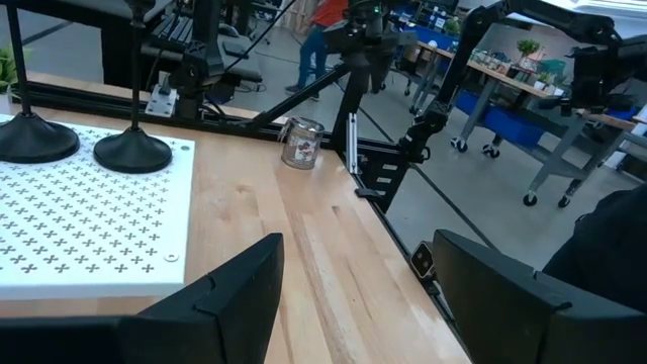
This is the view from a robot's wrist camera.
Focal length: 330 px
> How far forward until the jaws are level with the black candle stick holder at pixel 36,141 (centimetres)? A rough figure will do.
The remaining forward travel before the fingers are even with the black candle stick holder at pixel 36,141 is 17 cm.
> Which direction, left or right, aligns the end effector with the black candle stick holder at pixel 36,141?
With respect to the fingers, the black candle stick holder at pixel 36,141 is located on the left.
